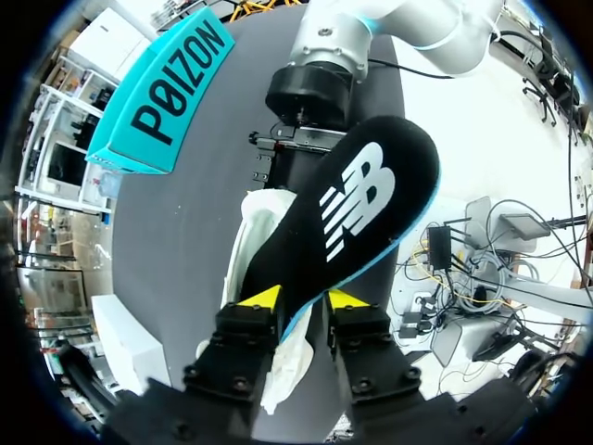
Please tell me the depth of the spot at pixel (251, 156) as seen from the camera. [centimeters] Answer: Roughly 27.6 cm from the viewpoint.
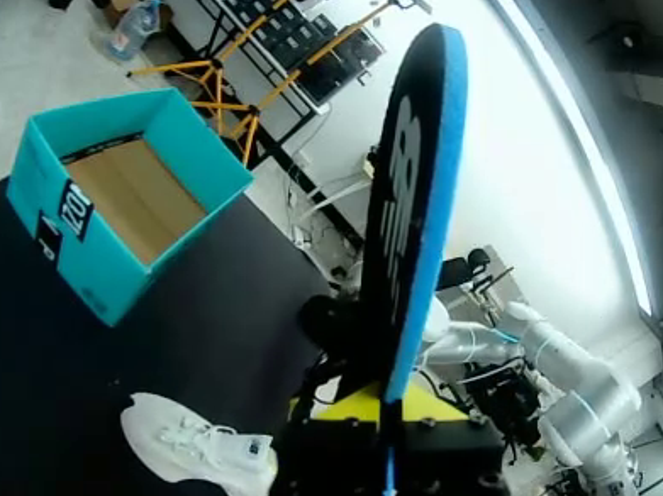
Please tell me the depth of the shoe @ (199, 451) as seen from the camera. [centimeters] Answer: Roughly 35.9 cm from the viewpoint.
